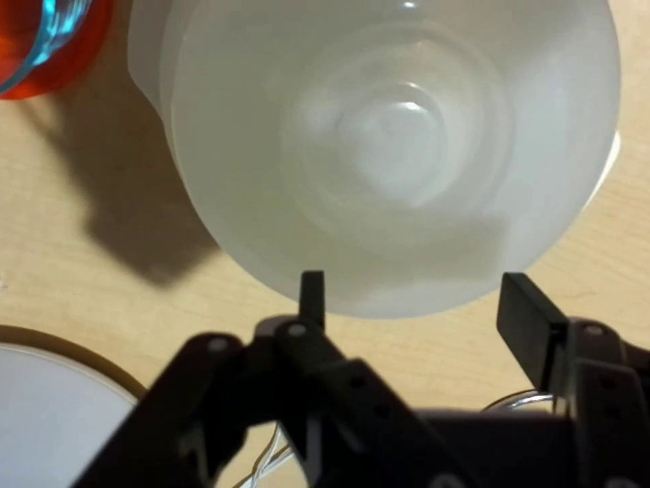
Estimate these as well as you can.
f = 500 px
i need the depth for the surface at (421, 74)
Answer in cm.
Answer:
18.1 centimeters
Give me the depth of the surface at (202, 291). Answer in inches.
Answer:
15.3 inches
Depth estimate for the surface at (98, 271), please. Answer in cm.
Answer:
37.9 centimeters
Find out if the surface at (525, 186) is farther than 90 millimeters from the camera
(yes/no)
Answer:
yes
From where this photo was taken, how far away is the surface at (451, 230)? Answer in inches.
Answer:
8.3 inches
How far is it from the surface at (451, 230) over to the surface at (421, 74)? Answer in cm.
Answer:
6.5 centimeters
